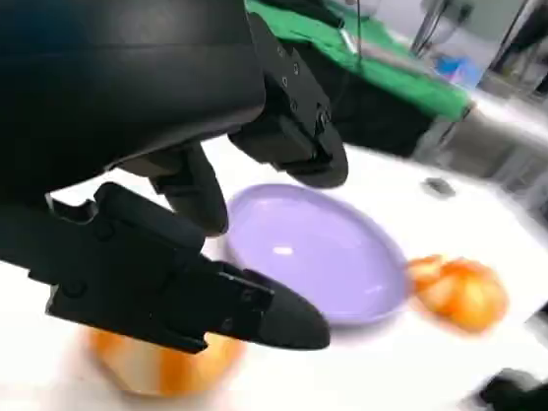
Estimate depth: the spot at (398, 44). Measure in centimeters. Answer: 130.4 cm
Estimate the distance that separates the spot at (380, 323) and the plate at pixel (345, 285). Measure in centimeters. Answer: 4.9 cm
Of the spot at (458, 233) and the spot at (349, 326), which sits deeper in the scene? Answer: the spot at (458, 233)
